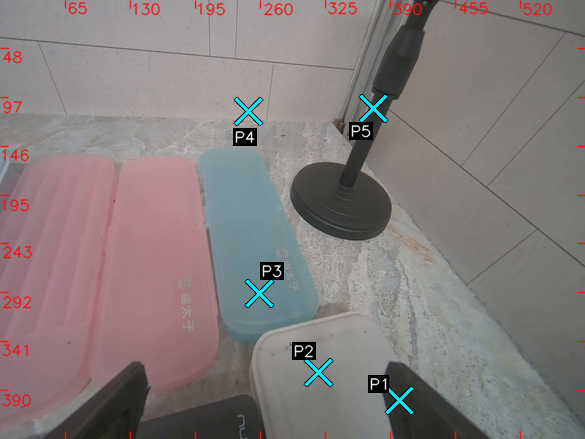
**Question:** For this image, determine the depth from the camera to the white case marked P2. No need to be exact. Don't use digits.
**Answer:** Fifteen centimetres.

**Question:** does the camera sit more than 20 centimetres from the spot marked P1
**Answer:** Nope.

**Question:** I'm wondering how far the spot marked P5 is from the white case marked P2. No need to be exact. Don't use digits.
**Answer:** Twenty-one centimetres.

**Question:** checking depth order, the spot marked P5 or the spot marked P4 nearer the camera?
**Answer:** The spot marked P5.

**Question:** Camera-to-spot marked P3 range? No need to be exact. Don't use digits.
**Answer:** Eighteen centimetres.

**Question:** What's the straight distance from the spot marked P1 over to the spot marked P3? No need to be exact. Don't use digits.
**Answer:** Twelve centimetres.

